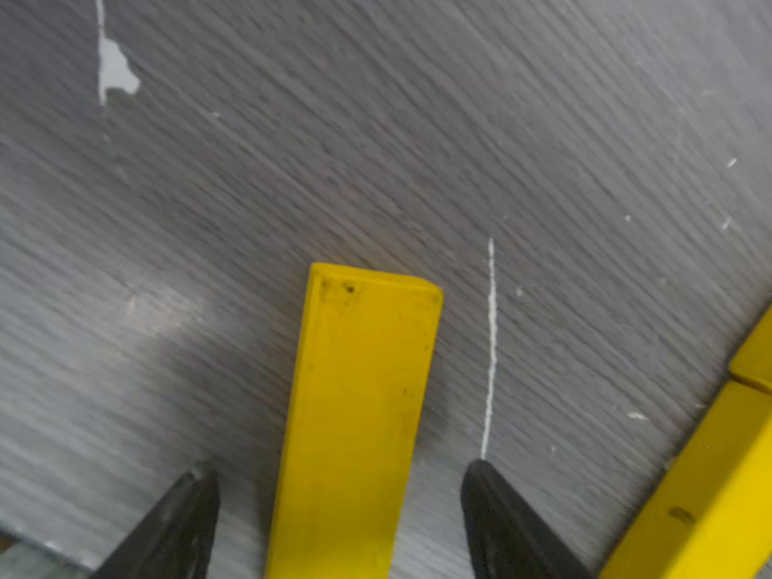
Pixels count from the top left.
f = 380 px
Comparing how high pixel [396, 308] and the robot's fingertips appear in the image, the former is higher.
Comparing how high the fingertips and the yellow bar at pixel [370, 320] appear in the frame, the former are lower.
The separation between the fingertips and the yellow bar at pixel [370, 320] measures 46 mm.
